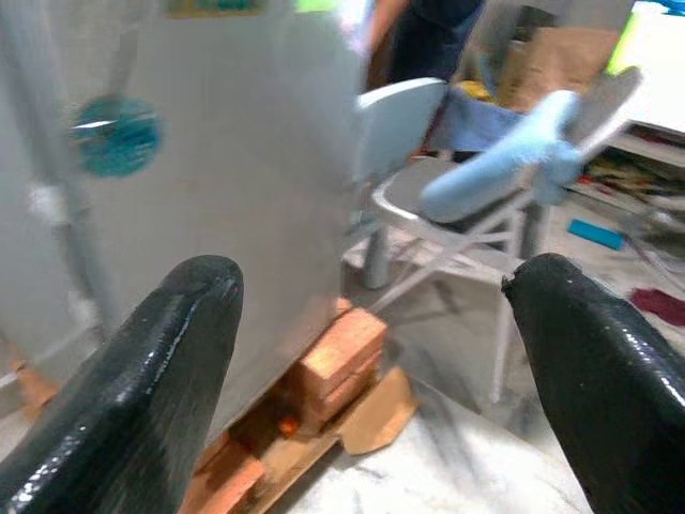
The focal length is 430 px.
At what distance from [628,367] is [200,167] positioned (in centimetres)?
42.6

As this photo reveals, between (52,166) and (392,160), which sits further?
(392,160)

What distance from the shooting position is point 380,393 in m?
0.927

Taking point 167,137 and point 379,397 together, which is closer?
point 167,137

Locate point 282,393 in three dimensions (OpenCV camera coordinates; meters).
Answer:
(-0.130, 0.300, 0.914)

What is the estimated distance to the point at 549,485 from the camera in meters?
0.881

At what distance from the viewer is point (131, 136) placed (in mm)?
357

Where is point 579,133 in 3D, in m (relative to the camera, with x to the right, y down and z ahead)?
(0.424, -0.213, 0.769)

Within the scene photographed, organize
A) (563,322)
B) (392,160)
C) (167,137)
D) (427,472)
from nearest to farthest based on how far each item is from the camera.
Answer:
(563,322) < (167,137) < (427,472) < (392,160)

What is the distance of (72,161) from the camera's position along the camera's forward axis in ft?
1.071

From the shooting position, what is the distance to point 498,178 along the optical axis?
0.752 meters

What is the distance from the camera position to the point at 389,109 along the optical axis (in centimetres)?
88.5

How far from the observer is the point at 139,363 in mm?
60

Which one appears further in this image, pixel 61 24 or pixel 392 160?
pixel 392 160

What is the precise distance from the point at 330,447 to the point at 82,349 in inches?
22.80

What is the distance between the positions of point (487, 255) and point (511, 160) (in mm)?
215

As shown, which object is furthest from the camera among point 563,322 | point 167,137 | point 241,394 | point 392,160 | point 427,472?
point 392,160

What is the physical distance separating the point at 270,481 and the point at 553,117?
2.862ft

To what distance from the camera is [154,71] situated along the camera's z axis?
354mm

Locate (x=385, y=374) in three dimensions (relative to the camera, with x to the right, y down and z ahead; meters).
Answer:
(0.104, 0.297, 1.050)

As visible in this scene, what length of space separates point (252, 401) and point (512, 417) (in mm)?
630

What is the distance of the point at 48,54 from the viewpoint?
289mm

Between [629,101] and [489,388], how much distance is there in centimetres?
68.9
